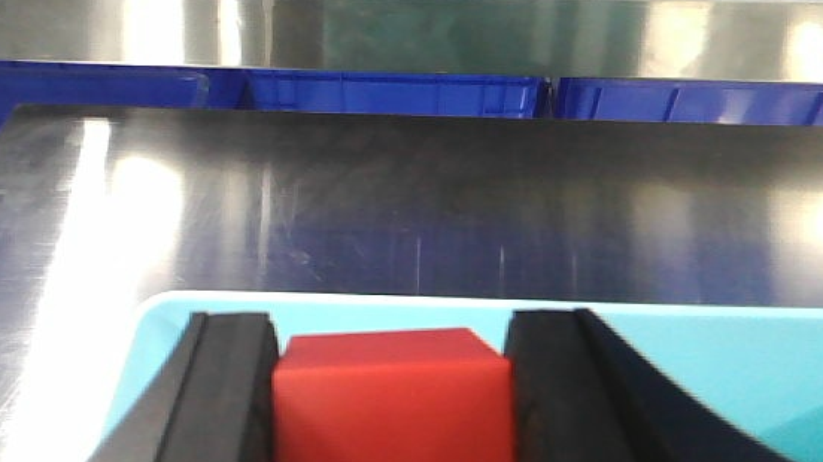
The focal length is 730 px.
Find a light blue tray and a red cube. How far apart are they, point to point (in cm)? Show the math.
Light blue tray: at (780, 371), depth ≈ 29.0 cm
Red cube: at (395, 419), depth ≈ 9.8 cm
Difference across the image ≈ 16.0 cm
Depth difference = 29.0 − 9.8 = 19.2 cm
Distance = √(difference across the image² + depth difference²) = √(16.0² + 19.2²) = 25.0 cm
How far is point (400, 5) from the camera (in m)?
0.456
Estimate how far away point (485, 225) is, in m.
0.449
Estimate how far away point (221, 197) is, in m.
0.463
